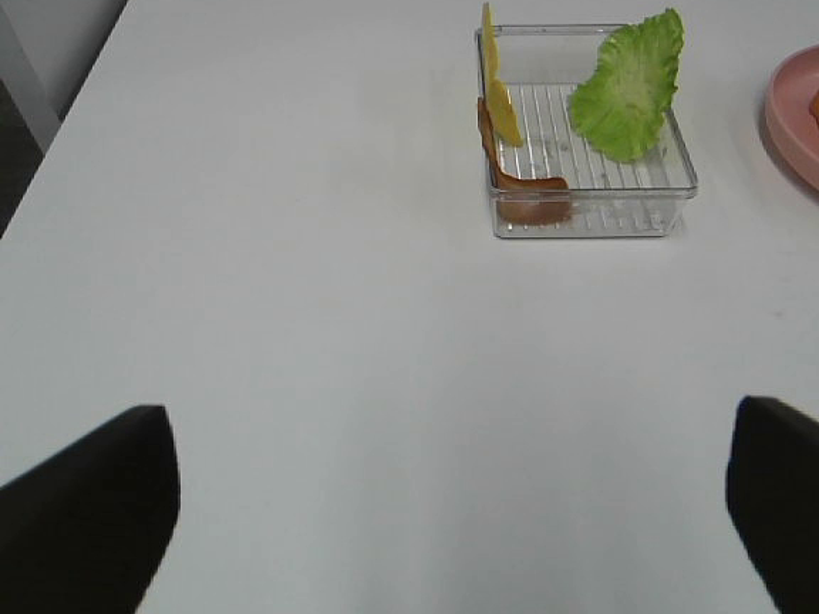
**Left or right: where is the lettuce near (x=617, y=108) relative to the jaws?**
Right.

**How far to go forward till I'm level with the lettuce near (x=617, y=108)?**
41.7 cm.

